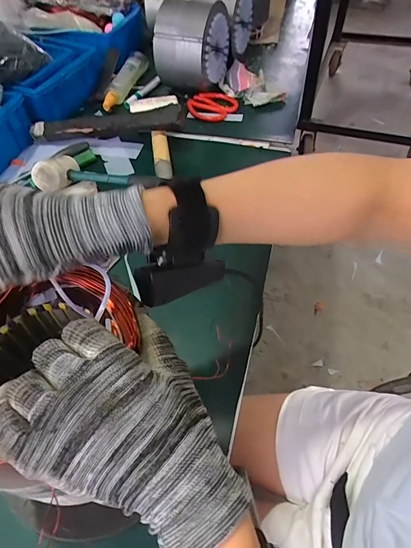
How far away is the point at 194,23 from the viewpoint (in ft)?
2.034

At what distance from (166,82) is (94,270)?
62.9cm

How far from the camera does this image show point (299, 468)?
497mm

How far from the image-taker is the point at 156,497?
0.607ft

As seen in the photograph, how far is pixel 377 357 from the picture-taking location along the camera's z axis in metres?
1.152

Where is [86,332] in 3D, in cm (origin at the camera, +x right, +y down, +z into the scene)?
(-6.5, 3.2, 19.6)

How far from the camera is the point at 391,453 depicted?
393 mm

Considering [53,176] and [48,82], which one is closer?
[53,176]

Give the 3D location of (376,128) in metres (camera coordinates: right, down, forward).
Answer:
(0.966, -0.820, 2.008)

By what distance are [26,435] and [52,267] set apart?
0.313ft

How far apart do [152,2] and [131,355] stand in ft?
2.724

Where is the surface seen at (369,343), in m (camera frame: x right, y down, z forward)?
(0.544, 0.232, 1.182)

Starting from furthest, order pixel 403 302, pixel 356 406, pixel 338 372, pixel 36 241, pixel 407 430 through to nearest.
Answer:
pixel 403 302
pixel 338 372
pixel 356 406
pixel 407 430
pixel 36 241

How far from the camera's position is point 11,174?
63.2cm

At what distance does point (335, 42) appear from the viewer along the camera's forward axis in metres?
1.744

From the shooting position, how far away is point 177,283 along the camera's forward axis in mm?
279

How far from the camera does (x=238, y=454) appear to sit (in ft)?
1.763

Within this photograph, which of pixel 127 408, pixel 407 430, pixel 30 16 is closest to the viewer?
pixel 127 408

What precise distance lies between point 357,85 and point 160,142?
7.390ft

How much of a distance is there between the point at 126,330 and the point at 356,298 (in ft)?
3.904

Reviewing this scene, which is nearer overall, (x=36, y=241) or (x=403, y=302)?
(x=36, y=241)

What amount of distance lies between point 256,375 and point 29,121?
0.906 m

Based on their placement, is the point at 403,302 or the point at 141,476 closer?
the point at 141,476
